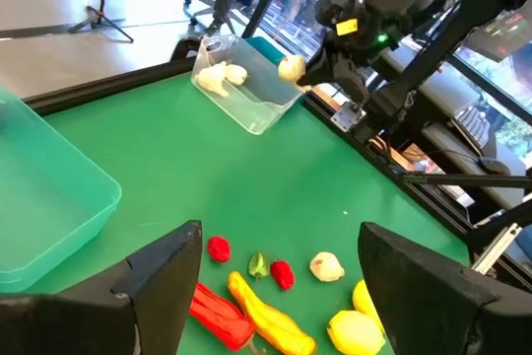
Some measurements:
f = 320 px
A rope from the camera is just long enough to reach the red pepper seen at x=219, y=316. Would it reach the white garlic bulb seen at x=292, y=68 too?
No.

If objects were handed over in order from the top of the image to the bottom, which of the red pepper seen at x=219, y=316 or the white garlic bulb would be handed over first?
The white garlic bulb.

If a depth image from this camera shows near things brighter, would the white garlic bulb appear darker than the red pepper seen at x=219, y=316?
Yes.

